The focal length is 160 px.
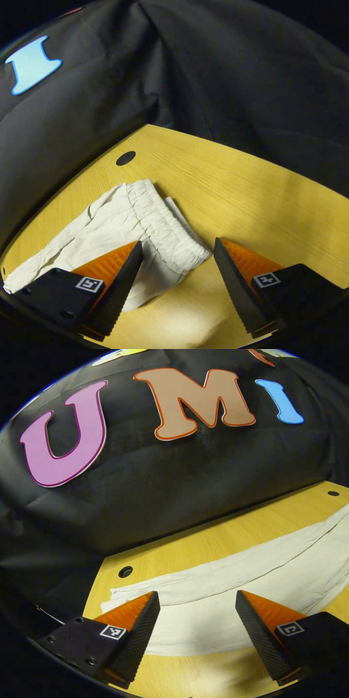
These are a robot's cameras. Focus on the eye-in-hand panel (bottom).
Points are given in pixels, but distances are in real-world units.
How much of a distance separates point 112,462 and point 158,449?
0.119 m

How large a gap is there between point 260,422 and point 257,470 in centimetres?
19.7

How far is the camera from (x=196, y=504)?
466mm

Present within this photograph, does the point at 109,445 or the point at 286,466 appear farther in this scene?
the point at 286,466

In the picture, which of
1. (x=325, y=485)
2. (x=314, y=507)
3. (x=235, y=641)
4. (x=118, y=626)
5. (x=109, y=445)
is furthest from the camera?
(x=325, y=485)

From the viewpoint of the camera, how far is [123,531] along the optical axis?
46.9cm

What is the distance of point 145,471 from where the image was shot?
37.6cm

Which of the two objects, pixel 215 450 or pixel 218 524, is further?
pixel 218 524

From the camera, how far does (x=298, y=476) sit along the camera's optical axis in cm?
46.0

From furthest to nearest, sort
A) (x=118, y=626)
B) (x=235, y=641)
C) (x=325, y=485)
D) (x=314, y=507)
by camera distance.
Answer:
(x=325, y=485) → (x=314, y=507) → (x=235, y=641) → (x=118, y=626)

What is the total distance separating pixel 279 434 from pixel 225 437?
9.37 inches

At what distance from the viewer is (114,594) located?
1.206 ft

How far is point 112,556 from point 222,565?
42.1 centimetres

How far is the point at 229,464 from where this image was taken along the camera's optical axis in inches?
16.41

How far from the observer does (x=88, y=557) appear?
523mm

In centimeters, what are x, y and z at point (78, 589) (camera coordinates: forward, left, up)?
(50.2, 41.2, -30.1)

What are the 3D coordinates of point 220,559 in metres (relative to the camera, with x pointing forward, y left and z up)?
(0.354, -0.109, -0.100)

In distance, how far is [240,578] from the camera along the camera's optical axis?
27.0cm

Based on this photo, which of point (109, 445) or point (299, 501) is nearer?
point (109, 445)

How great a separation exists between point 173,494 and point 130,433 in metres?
0.226

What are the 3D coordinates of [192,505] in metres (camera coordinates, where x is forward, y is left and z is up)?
(0.467, -0.055, 0.061)

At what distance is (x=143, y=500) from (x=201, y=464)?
19.6 cm

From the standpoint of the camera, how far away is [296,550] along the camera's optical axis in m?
0.260
